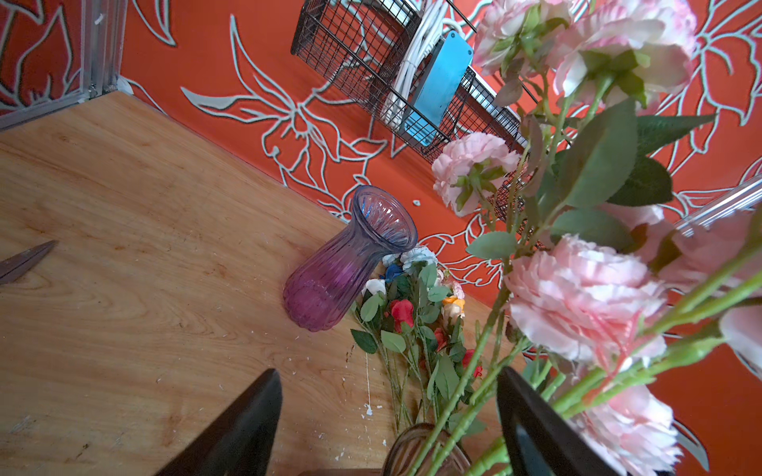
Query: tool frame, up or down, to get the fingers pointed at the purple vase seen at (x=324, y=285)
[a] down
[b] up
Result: a
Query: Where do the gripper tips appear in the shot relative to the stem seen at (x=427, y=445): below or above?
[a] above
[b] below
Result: a
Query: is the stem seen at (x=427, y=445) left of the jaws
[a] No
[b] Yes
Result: a
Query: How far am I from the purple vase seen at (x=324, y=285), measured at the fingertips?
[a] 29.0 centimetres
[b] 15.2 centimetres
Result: a
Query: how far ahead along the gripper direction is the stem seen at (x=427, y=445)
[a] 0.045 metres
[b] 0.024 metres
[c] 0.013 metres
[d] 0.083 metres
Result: a
